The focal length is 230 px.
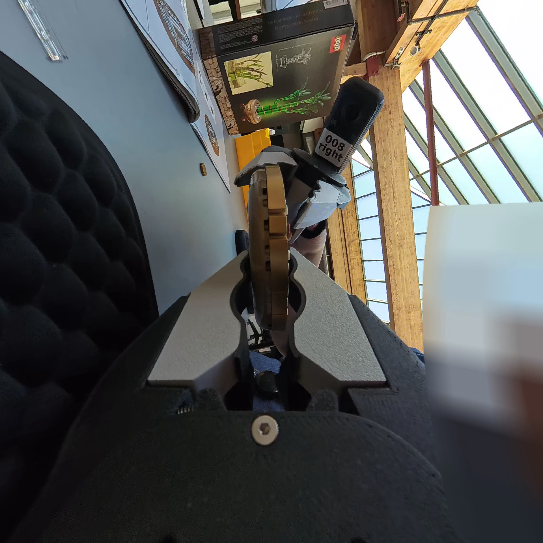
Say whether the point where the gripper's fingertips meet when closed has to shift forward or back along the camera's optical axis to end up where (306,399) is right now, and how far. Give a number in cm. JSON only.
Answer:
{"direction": "forward", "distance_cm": 4.6}

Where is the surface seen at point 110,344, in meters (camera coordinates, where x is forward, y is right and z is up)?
(0.085, -0.060, -0.027)

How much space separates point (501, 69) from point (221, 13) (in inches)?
172.24

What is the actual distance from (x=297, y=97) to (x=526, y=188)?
6298 millimetres

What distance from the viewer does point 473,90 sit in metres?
4.20

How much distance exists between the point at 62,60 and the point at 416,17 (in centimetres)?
519.3

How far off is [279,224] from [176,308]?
0.06 metres

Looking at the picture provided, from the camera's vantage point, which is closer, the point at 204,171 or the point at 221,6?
the point at 204,171

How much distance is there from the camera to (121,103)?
0.15 metres

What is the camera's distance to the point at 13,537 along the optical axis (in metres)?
0.04

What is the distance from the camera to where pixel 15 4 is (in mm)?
87

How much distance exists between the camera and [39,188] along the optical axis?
68 millimetres

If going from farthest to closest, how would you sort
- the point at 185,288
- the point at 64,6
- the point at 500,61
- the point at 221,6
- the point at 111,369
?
the point at 500,61 → the point at 221,6 → the point at 185,288 → the point at 64,6 → the point at 111,369

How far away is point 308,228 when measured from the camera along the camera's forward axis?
267 mm

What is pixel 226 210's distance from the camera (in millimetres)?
412

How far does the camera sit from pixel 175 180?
0.21m

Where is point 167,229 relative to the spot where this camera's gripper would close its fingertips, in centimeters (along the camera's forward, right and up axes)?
(2.9, -8.3, 1.9)

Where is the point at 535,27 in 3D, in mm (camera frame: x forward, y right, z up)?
(3110, 3604, 3334)

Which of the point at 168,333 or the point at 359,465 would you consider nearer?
the point at 359,465

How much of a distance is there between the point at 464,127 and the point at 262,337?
243.77 inches

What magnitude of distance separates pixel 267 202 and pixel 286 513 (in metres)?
0.10

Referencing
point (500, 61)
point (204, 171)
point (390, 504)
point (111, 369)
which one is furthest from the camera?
point (500, 61)

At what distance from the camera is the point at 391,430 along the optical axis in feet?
0.17

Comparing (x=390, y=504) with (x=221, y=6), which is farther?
(x=221, y=6)

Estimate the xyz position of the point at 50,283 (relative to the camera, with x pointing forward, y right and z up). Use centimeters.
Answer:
(6.8, -6.5, -0.4)

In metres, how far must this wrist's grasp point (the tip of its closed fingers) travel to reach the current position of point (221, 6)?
4.79

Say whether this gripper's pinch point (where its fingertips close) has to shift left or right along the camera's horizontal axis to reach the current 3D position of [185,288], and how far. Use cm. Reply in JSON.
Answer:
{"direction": "left", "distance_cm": 7.4}
